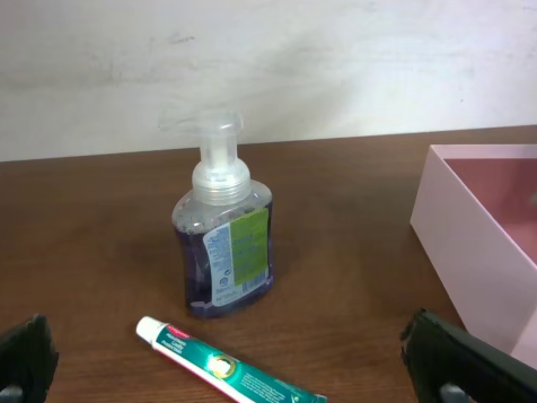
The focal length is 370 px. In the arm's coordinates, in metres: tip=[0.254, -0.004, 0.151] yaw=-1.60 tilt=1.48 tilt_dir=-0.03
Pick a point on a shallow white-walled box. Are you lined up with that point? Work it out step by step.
Shallow white-walled box: pixel (507, 244)
Where the gripper would land, going straight down: below the image
Offset right in the image ~ 0.167 m
Offset up in the image ~ 0.116 m
Image right, in the arm's axes = (cos(yaw), sin(yaw)) = (cos(-1.60), sin(-1.60)) = (-0.029, -1.000)
Image up, in the arm's axes = (-sin(yaw), cos(yaw)) = (1.000, -0.029)
Move = offset right * image right + offset up * image up = 0.167 * (-0.029, -1.000) + 0.116 * (1.000, -0.029) = (0.111, -0.170) m
Target = tip + move = (0.254, -0.004) + (0.111, -0.170) = (0.365, -0.174) m
Distance to move = sqrt(0.111**2 + (-0.170)**2) = 0.203 m
Lined up (within 0.02 m)? 0.203 >= 0.02, so no
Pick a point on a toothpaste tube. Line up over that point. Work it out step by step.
Toothpaste tube: pixel (230, 371)
Where the gripper would land, going straight down: below the image
Offset right in the image ~ -0.009 m
Offset up in the image ~ 0.088 m
Image right, in the arm's axes = (cos(yaw), sin(yaw)) = (cos(-1.60), sin(-1.60)) = (-0.029, -1.000)
Image up, in the arm's axes = (-sin(yaw), cos(yaw)) = (1.000, -0.029)
Move = offset right * image right + offset up * image up = -0.009 * (-0.029, -1.000) + 0.088 * (1.000, -0.029) = (0.088, 0.006) m
Target = tip + move = (0.254, -0.004) + (0.088, 0.006) = (0.342, 0.002) m
Distance to move = sqrt(0.088**2 + 0.006**2) = 0.088 m
Lined up already (within 0.02 m)? 0.088 >= 0.02, so no
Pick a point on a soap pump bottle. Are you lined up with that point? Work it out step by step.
Soap pump bottle: pixel (223, 210)
Where the gripper would land, going straight down: below the image
Offset right in the image ~ -0.009 m
Offset up in the image ~ 0.152 m
Image right, in the arm's axes = (cos(yaw), sin(yaw)) = (cos(-1.60), sin(-1.60)) = (-0.029, -1.000)
Image up, in the arm's axes = (-sin(yaw), cos(yaw)) = (1.000, -0.029)
Move = offset right * image right + offset up * image up = -0.009 * (-0.029, -1.000) + 0.152 * (1.000, -0.029) = (0.152, 0.005) m
Target = tip + move = (0.254, -0.004) + (0.152, 0.005) = (0.406, 0.001) m
Distance to move = sqrt(0.152**2 + 0.005**2) = 0.152 m
Lined up (within 0.02 m)? 0.152 >= 0.02, so no
